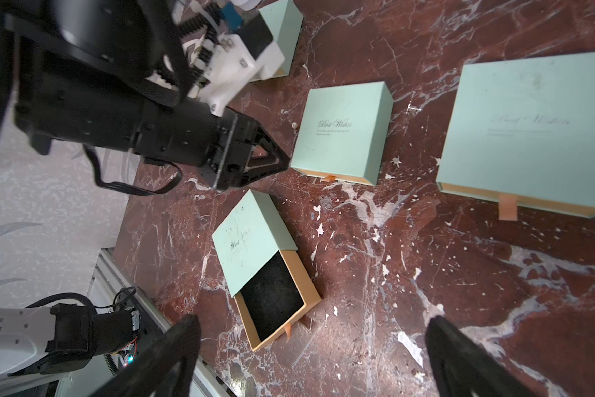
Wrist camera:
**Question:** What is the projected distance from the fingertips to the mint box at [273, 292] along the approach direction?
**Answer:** Approx. 5.0 inches.

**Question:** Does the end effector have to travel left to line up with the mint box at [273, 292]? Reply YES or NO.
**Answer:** YES

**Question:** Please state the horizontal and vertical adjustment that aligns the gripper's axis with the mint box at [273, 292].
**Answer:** 1.7 inches left, then 4.9 inches down.

